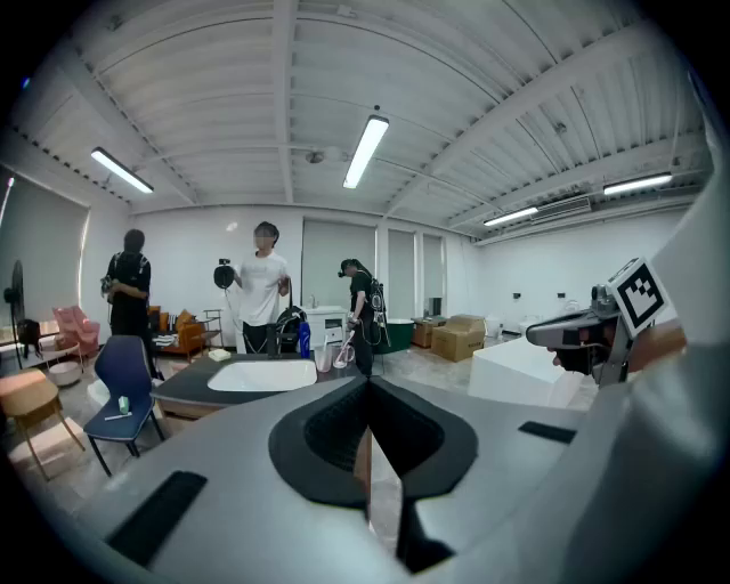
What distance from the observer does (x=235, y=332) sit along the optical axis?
234.3cm

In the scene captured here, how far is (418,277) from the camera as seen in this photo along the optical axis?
12.806 feet

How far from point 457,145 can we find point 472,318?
2.601 meters

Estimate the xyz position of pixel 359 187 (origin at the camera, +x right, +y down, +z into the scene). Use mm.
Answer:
(-127, -1822, 2756)

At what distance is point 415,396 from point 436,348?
123.61 inches

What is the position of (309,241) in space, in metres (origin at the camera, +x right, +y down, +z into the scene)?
(-1.134, -0.989, 3.235)

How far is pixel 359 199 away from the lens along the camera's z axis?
315.7 cm

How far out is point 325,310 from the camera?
107.04 inches

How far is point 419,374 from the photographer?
210.8cm

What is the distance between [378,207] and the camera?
10.999 feet

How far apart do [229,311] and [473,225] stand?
5.938m

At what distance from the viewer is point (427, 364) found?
2.421 metres

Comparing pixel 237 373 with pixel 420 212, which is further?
pixel 420 212

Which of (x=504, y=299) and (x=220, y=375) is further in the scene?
(x=504, y=299)

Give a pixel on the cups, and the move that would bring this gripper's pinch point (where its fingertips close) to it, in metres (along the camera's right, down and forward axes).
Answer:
[327,359], offset (-0.176, 0.243, 0.592)

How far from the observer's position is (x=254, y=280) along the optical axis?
126.8 centimetres

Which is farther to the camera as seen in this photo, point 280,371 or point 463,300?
point 463,300

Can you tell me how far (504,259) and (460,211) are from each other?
1.957 metres
